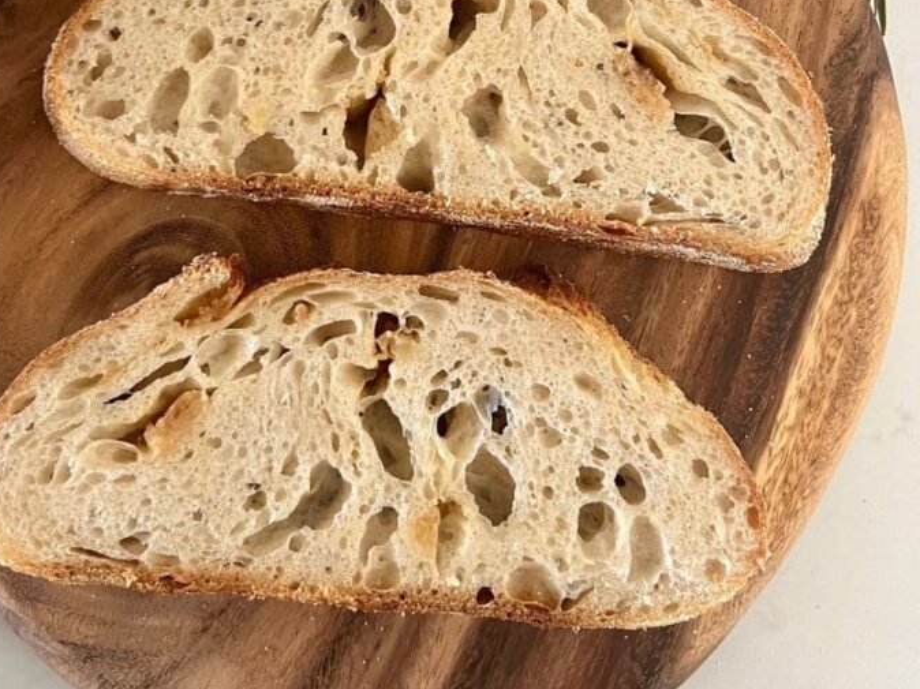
[INFO] longest extent of the air hole in bread at pixel column 305, row 510: 3.0 centimetres
[INFO] estimated depth of the air hole in bread at pixel column 305, row 510: 52.9 centimetres
[INFO] the slice of sourdough bread at pixel column 369, row 457 camera distance: 51.6 centimetres
